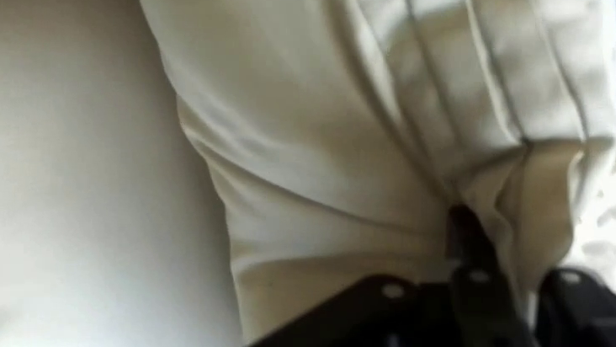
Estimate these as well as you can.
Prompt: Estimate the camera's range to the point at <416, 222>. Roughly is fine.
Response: 0.16 meters

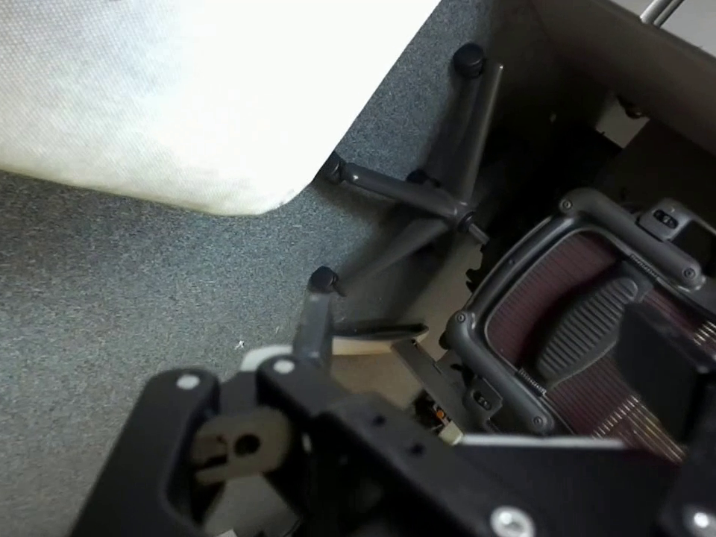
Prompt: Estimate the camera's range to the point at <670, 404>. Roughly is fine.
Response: 0.13 meters

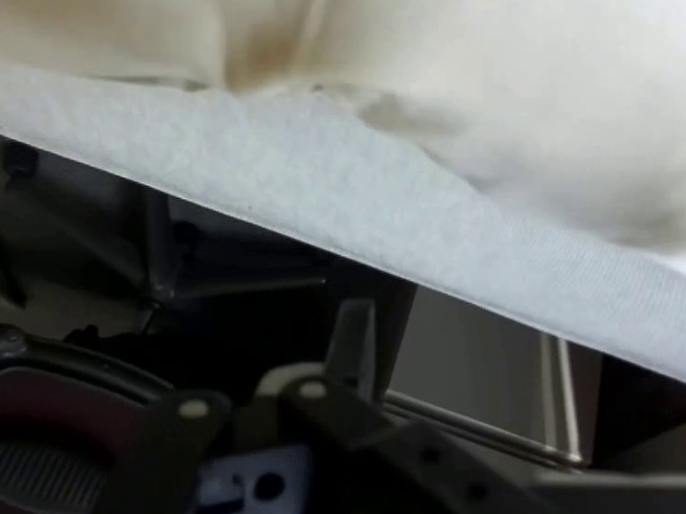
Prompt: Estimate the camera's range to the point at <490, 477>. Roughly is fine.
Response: 0.09 meters

